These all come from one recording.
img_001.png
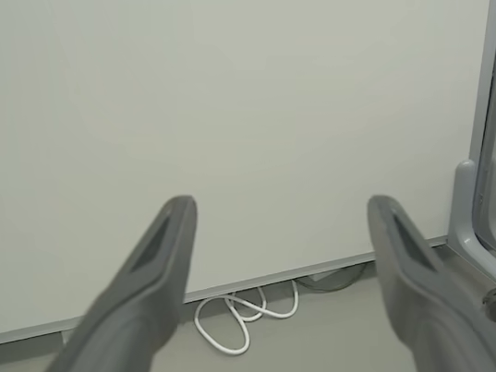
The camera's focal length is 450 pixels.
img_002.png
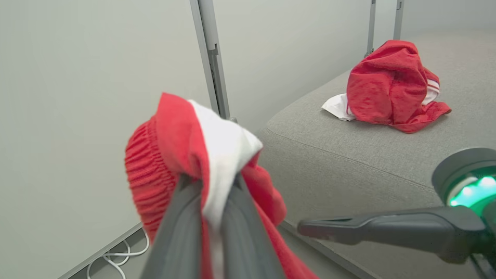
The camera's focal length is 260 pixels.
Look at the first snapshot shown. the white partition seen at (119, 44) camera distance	0.61 m
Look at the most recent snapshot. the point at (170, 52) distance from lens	0.66 m
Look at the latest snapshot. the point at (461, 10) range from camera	1.20 m
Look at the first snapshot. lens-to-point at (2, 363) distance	0.81 m
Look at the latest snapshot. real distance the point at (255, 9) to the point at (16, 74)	0.69 m
